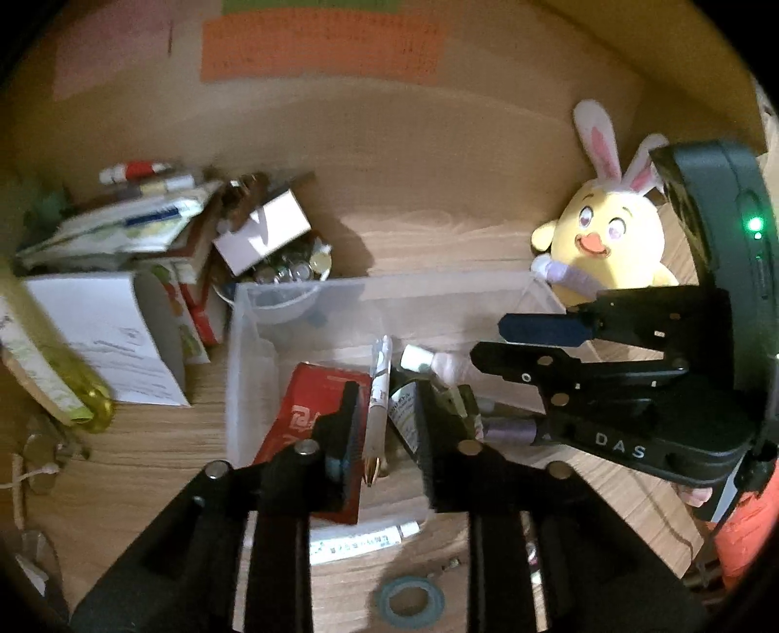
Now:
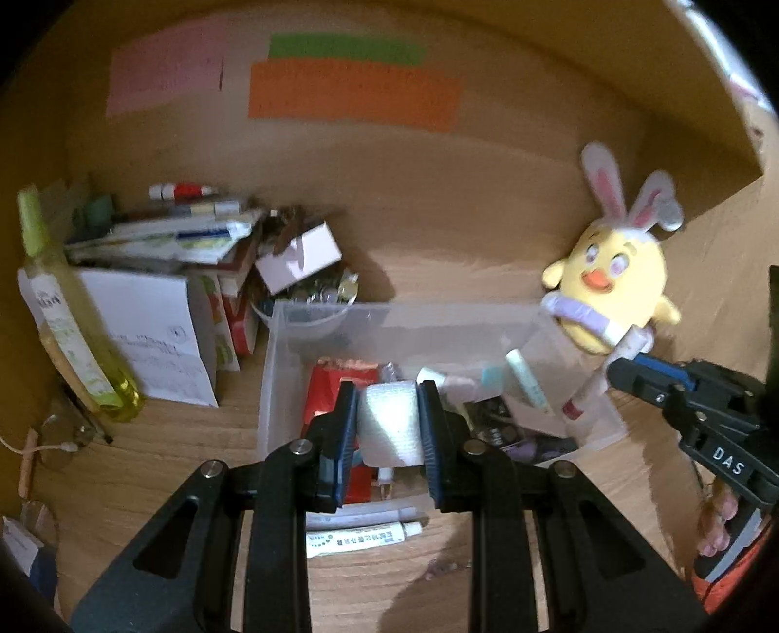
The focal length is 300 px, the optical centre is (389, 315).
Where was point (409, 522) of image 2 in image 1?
[405, 523]
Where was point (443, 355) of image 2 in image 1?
[429, 327]
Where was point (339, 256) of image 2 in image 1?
[308, 226]
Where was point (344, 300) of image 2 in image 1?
[317, 274]
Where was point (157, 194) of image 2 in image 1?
[107, 179]
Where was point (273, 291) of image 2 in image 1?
[236, 272]
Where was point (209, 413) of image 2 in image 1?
[182, 414]
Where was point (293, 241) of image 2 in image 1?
[254, 214]
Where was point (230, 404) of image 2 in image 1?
[203, 401]
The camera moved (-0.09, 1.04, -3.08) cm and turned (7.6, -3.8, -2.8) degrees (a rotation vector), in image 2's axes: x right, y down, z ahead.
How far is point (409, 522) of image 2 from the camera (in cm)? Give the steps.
Match in image 1: (405, 523)
Lens distortion: too large to triangulate
Depth by eye ≈ 17.5 cm
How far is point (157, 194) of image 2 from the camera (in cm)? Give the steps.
Match in image 1: (107, 179)
Lens distortion: too large to triangulate
Depth by eye ≈ 22.4 cm
